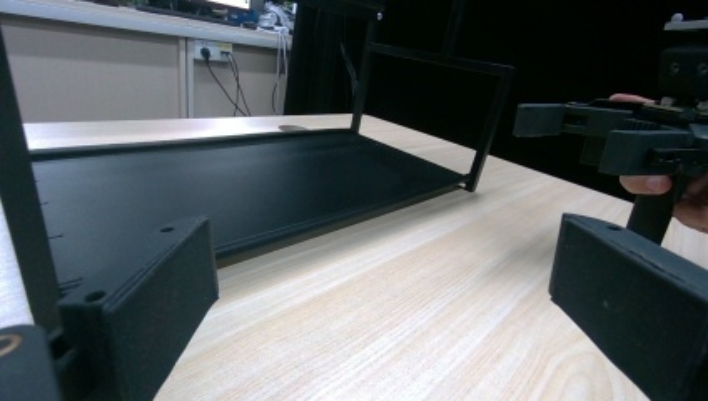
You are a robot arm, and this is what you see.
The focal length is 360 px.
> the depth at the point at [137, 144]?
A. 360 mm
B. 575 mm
A
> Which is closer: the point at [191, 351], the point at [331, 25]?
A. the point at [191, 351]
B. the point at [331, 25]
A
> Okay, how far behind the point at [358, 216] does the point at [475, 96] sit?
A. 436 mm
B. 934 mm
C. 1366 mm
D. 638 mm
B
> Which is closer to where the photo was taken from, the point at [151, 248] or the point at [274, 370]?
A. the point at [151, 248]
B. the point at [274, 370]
A
